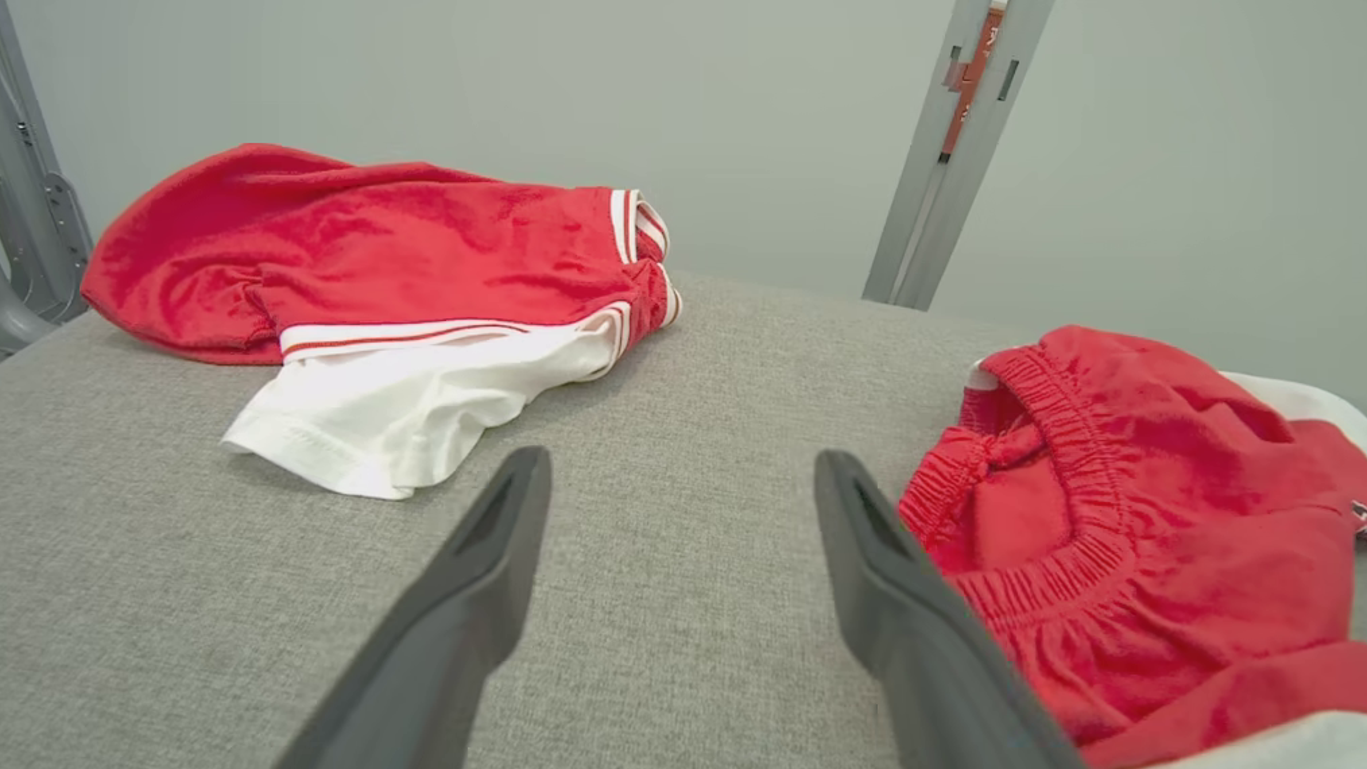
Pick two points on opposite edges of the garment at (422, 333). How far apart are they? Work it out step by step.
Real span: about 24.5 cm
Edges: (83, 290), (618, 358)
Apparent span = sqrt((618 - 83)^2 + (358 - 290)^2) = 539 px
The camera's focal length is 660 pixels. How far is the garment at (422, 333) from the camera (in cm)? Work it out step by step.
Distance from the camera = focal length * real span / apparent span = 660 * 24.5 / 539 = 30.0 cm
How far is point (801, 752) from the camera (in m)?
0.18
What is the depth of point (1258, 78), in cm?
57.4
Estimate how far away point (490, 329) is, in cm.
28.6
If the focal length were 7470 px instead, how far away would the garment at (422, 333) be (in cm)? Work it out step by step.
Distance from the camera = focal length * real span / apparent span = 7470 * 24.5 / 539 = 339.5 cm
